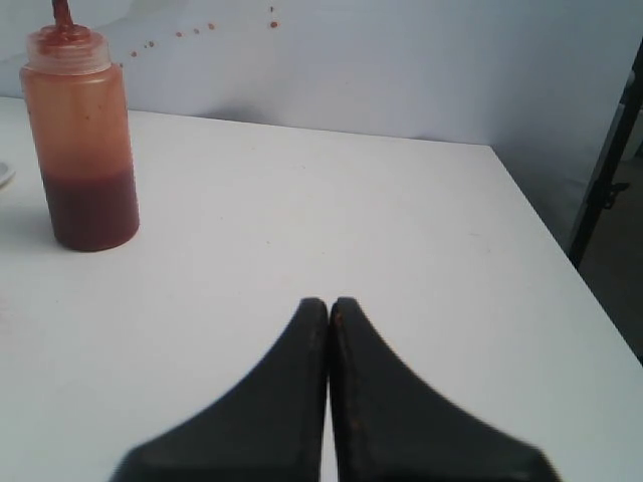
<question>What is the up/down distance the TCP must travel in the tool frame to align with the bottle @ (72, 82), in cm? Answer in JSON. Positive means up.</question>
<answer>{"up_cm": 4.1}</answer>
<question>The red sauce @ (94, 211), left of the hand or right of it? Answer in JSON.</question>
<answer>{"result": "left"}</answer>
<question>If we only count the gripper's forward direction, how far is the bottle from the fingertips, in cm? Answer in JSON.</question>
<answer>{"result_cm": 27.4}</answer>
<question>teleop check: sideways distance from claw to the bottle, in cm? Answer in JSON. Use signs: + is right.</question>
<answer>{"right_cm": -17.8}</answer>
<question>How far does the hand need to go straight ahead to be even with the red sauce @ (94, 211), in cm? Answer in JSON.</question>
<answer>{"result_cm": 29.2}</answer>
